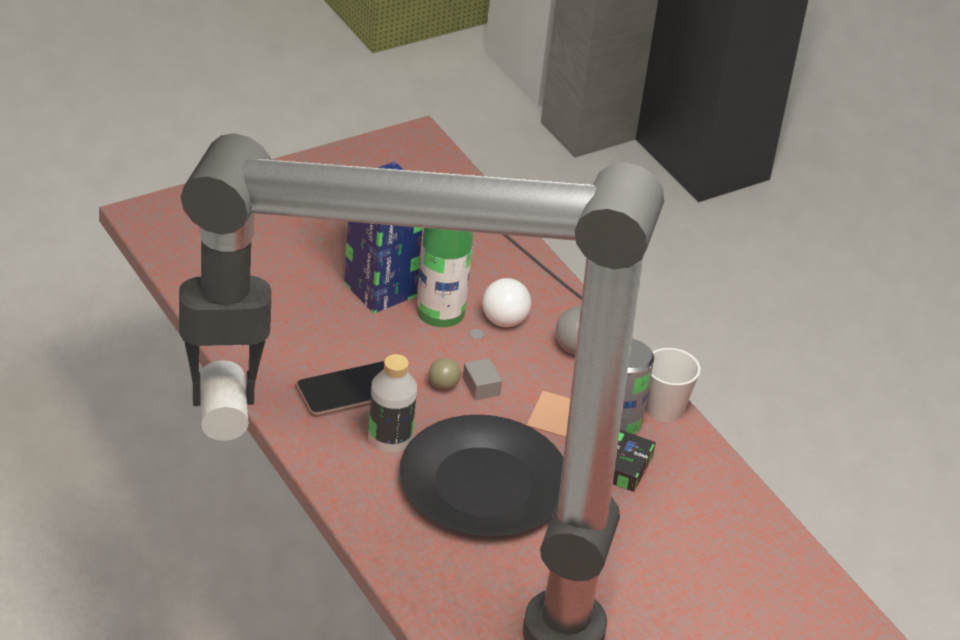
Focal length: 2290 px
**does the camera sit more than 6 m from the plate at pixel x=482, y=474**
No

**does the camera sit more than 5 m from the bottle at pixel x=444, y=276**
No

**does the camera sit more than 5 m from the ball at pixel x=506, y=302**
No

